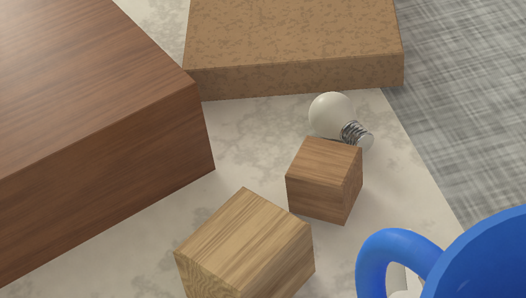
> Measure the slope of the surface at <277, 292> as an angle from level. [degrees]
90 deg
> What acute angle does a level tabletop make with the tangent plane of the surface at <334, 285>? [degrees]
0 deg
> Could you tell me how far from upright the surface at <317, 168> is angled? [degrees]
90 deg
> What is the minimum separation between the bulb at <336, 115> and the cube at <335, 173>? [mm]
11mm
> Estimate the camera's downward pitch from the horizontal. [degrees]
45 deg
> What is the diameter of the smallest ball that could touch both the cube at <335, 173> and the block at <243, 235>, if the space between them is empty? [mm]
19mm
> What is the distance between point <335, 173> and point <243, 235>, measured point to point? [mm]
53mm
